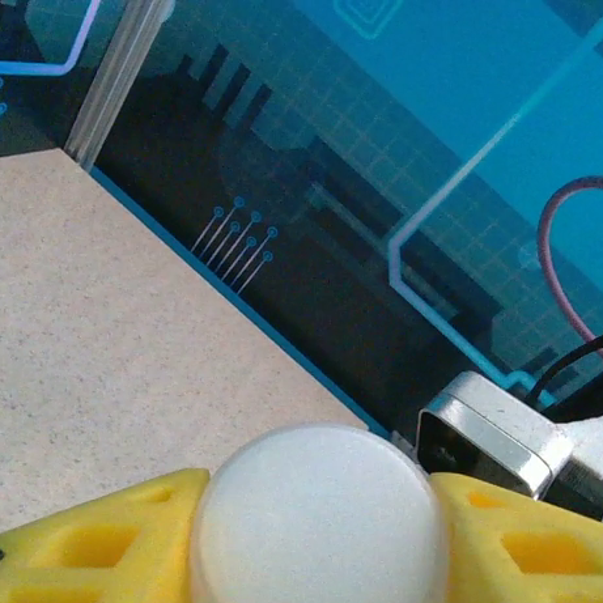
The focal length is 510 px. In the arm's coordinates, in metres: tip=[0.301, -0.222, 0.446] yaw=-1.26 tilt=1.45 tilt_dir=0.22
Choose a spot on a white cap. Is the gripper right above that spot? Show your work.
White cap: pixel (318, 533)
Going straight down, the gripper lands at: (318, 500)
Offset right in the image ≈ -0.008 m
Offset up in the image ≈ -0.014 m
Image right, in the arm's axes = (cos(yaw), sin(yaw)) = (cos(-1.26), sin(-1.26)) = (0.306, -0.952)
Image up, in the arm's axes = (-sin(yaw), cos(yaw)) = (0.952, 0.306)
Move = offset right × image right + offset up × image up = -0.008 × (0.306, -0.952) + (-0.014) × (0.952, 0.306) = (-0.016, 0.003) m
Target = tip + move = (0.301, -0.222) + (-0.016, 0.003) = (0.285, -0.219) m
Distance to move = √((-0.016)² + 0.003²) = 0.016 m
Lined up (within 0.02 m)? 0.016 < 0.02, so yes
